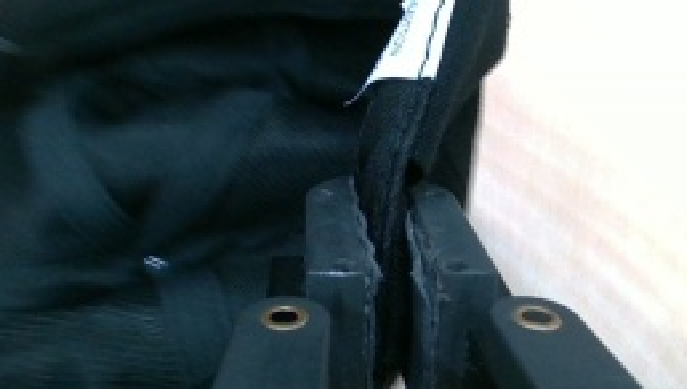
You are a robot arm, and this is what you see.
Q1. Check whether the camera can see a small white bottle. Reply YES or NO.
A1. NO

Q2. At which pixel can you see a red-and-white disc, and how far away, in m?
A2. I can't answer that: there isn't a red-and-white disc in the photo.

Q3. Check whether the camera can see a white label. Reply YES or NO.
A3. YES

